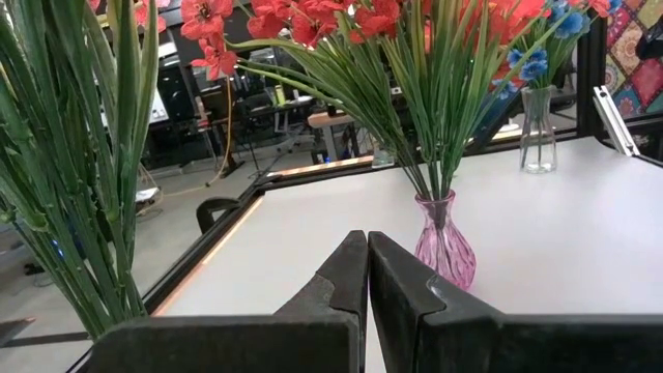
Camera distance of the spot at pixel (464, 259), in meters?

0.329 m

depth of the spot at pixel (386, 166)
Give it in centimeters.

76.5 cm

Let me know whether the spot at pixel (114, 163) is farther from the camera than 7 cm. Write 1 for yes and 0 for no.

1

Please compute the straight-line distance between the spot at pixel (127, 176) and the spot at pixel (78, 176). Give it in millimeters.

14 mm

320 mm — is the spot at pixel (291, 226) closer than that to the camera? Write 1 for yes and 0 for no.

0

